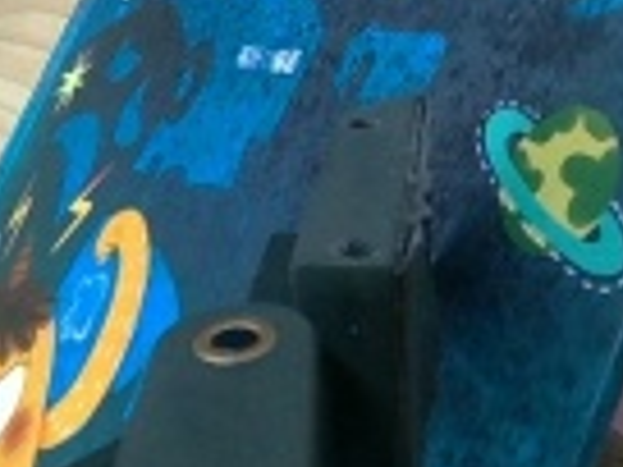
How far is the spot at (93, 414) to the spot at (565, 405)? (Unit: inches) Looks like 4.5 in.
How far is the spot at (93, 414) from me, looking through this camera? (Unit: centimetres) About 18.2 cm from the camera.
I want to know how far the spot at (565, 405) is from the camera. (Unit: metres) 0.084 m, roughly.
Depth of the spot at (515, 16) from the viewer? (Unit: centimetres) Maybe 12.1 cm.
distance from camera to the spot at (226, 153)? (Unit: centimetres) 18.3 cm from the camera.
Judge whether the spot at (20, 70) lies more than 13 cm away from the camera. Yes
